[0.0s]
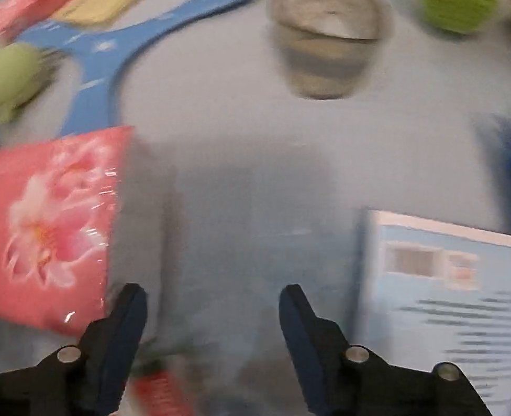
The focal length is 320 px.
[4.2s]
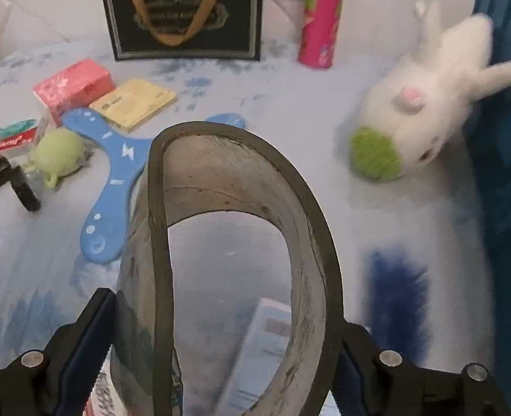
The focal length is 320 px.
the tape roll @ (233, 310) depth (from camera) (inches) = 11
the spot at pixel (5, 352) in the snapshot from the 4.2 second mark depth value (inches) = 9
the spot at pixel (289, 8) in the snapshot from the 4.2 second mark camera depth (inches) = 22
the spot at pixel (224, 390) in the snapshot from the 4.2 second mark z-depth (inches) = 9
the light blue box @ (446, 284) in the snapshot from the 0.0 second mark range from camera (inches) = 5
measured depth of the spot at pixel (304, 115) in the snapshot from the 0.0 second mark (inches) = 8
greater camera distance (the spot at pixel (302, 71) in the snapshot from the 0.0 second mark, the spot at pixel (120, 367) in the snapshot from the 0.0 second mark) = spot at pixel (302, 71) in the snapshot from the 0.0 second mark
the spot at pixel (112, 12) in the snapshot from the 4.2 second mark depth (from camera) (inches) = 18
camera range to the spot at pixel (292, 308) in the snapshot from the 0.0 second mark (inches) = 4
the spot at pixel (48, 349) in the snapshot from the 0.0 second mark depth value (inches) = 6
